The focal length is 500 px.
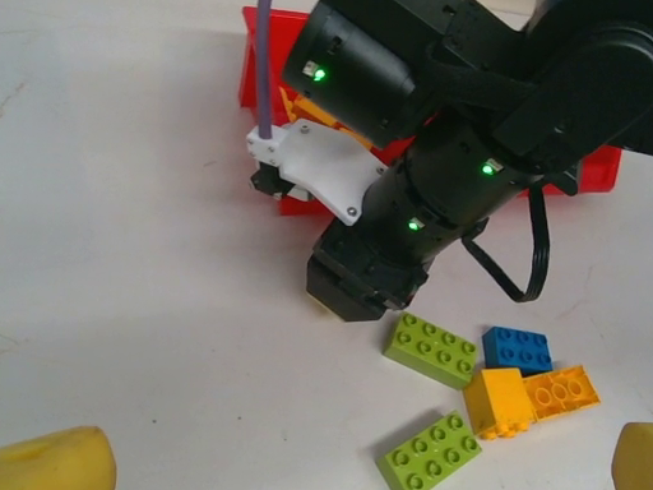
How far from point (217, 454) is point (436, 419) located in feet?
0.495

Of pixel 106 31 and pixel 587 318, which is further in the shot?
pixel 106 31

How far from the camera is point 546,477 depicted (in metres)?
0.341

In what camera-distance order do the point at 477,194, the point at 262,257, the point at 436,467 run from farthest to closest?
the point at 262,257 > the point at 436,467 > the point at 477,194

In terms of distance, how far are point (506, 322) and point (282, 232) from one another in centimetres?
20.1

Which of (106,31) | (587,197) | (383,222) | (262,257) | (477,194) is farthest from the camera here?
(587,197)

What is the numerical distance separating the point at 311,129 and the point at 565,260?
0.998 ft

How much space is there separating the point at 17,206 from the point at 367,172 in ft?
0.816

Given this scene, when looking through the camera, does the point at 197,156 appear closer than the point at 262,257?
No

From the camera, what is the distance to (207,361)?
1.084 ft

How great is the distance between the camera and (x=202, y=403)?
0.314m

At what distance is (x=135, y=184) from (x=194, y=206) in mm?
47

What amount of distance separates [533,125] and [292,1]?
19.44 inches

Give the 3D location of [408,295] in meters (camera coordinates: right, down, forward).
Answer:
(0.049, 0.030, 0.294)

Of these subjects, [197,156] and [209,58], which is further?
[209,58]

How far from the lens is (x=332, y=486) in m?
0.304

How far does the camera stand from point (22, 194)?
367mm

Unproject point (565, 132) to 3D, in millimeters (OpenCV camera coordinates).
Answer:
(89, -42, 184)

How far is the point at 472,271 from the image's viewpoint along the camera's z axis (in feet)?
1.420

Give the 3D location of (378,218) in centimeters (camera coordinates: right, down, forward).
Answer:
(2.8, -1.4, 27.5)

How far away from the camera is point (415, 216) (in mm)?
257

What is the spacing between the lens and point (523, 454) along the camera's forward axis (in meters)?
0.347

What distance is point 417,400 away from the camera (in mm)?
351
